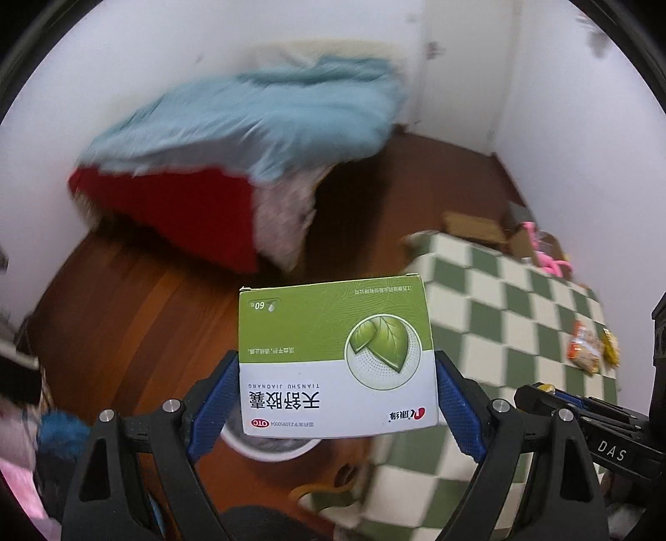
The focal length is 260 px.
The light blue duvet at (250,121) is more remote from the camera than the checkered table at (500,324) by 12.7 cm.
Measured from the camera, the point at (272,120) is 52.9 cm away.
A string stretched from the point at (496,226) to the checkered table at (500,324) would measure 77.2 cm.
